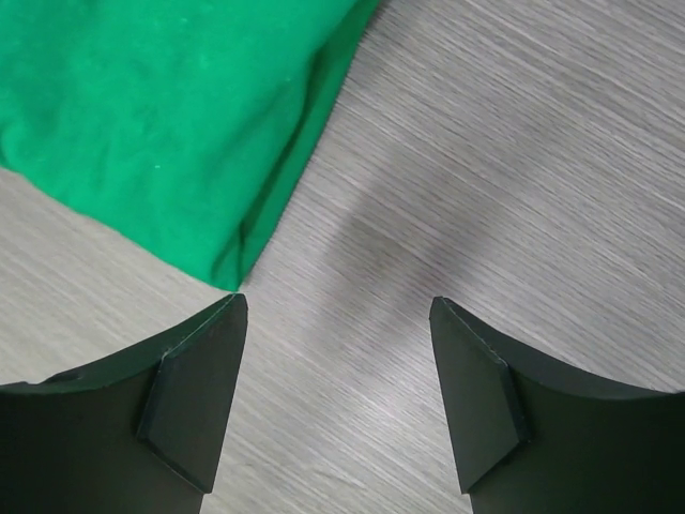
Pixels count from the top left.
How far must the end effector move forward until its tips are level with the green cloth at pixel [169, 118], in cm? 10.4
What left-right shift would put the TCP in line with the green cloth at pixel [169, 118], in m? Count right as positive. -0.085
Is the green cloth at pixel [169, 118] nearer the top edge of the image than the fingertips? yes
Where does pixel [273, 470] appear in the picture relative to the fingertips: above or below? below
